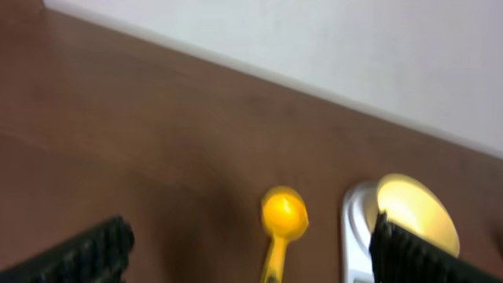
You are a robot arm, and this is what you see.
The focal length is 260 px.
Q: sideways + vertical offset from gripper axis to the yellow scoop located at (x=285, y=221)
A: right by 4.9 cm; down by 20.1 cm
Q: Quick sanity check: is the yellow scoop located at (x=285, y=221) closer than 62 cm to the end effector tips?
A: yes
